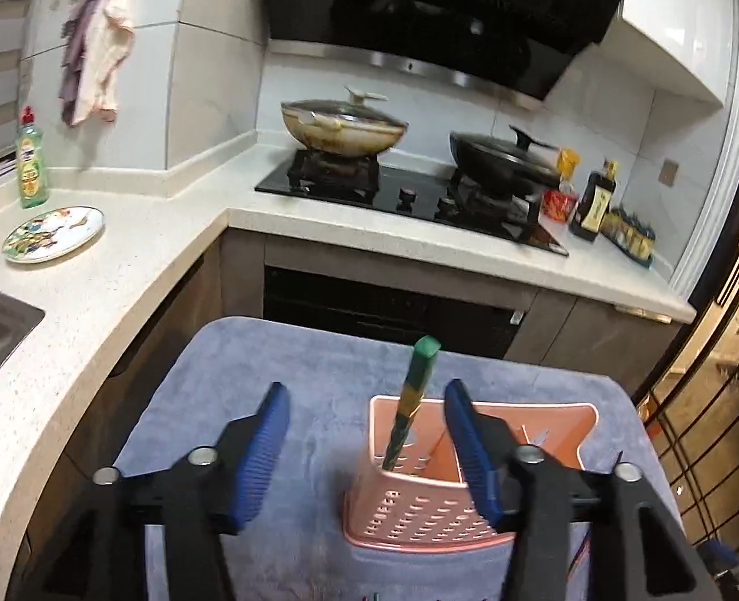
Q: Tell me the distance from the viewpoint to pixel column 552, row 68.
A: 78.4 cm.
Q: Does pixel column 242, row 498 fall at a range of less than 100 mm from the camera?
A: Yes.
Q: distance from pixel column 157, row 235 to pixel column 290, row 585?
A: 50.8 cm.
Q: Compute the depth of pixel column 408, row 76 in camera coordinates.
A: 96.4 cm.
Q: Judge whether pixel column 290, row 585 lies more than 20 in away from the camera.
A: No.
